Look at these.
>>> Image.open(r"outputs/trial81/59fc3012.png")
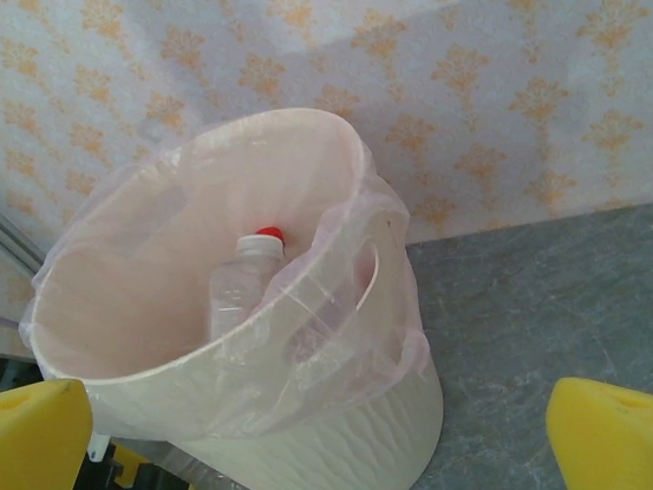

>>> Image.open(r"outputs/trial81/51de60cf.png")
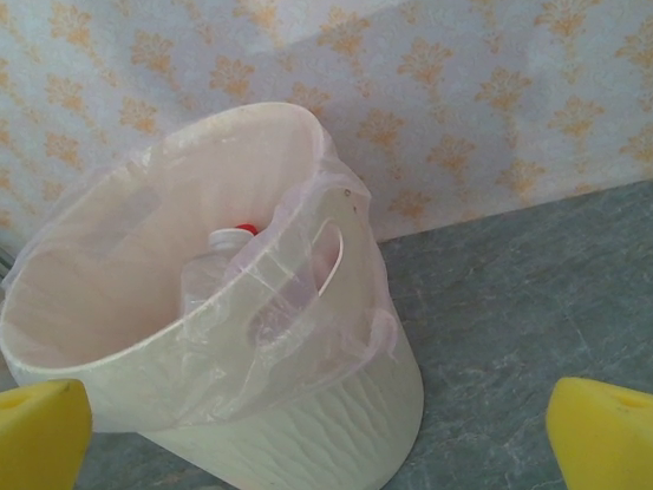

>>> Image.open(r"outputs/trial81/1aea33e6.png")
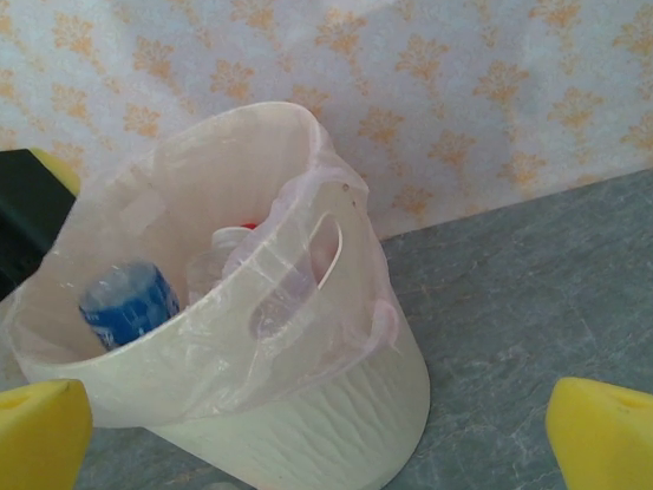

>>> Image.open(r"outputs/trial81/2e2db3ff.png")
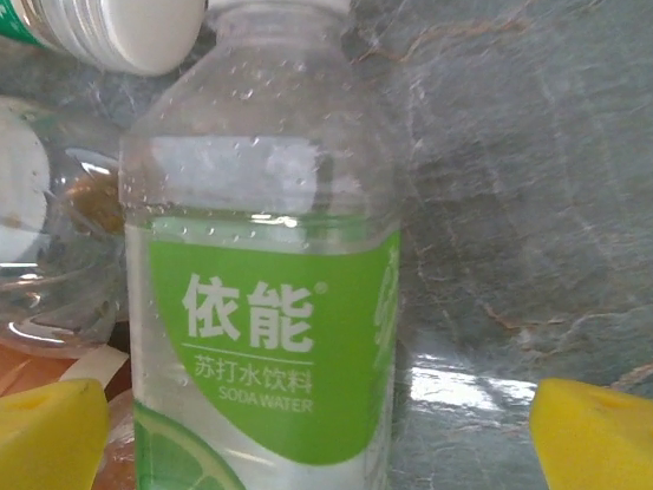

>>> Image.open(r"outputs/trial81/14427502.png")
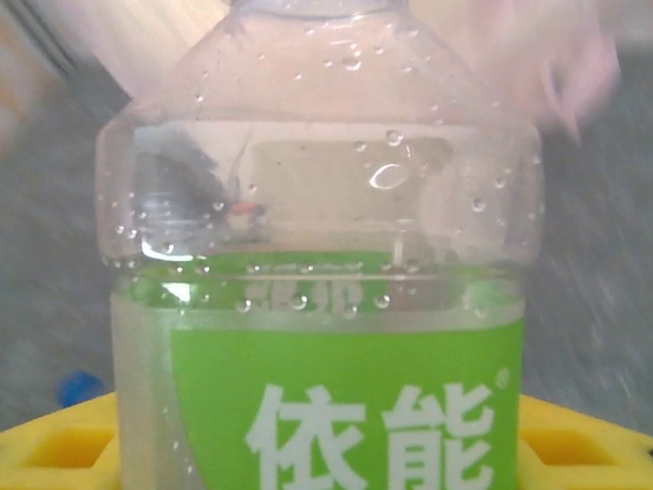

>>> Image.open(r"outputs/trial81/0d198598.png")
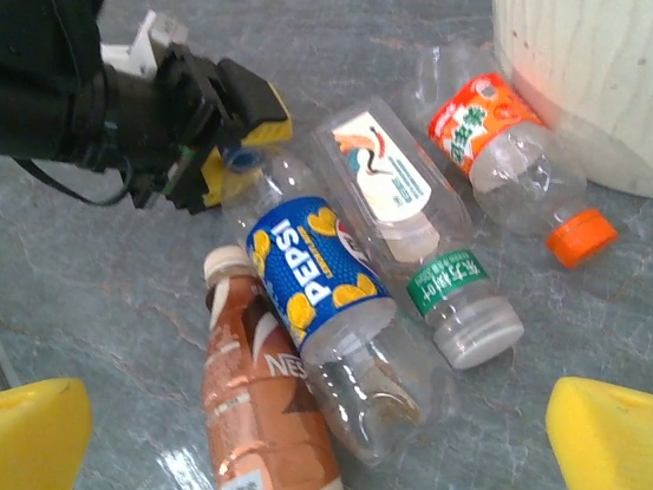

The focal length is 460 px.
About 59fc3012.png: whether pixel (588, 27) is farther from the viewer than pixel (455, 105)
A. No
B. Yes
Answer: A.
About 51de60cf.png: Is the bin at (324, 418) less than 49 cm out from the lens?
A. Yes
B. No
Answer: A.
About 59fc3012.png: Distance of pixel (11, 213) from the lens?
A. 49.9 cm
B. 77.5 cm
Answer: B.
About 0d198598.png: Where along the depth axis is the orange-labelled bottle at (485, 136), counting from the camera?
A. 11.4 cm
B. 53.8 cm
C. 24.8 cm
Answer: C.
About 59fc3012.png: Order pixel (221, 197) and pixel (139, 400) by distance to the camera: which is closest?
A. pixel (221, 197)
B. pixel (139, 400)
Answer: B.
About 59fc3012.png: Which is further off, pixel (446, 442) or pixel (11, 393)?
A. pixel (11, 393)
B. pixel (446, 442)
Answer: B.
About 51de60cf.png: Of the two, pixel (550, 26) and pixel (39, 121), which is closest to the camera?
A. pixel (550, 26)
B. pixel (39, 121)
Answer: A.
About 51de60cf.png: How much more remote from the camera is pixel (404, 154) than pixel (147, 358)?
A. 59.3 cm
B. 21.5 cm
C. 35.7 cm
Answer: C.
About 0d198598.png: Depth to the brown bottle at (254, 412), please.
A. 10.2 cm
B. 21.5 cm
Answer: B.
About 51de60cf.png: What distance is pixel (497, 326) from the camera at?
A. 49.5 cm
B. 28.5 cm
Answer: A.
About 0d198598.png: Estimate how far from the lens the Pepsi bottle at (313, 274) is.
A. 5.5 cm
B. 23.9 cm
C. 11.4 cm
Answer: B.
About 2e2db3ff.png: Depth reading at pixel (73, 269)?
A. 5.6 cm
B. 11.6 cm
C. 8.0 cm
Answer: B.
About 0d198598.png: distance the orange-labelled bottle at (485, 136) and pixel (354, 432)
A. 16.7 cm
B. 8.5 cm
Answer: A.
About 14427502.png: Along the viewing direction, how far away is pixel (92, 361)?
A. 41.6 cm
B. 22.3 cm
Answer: A.
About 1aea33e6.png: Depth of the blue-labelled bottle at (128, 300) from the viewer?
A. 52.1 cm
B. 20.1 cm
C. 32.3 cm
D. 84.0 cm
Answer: C.
